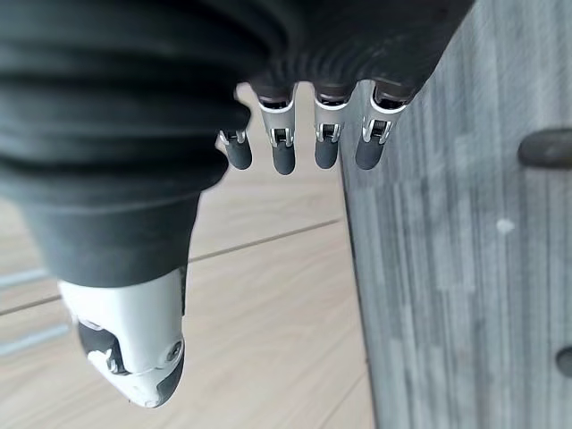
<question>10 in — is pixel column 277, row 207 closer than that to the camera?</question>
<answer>No</answer>
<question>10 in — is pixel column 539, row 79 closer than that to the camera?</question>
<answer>No</answer>
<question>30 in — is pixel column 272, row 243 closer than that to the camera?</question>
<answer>Yes</answer>
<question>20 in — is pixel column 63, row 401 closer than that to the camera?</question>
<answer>Yes</answer>
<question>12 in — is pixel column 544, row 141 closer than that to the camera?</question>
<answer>No</answer>
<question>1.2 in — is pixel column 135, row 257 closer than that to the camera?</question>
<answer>No</answer>
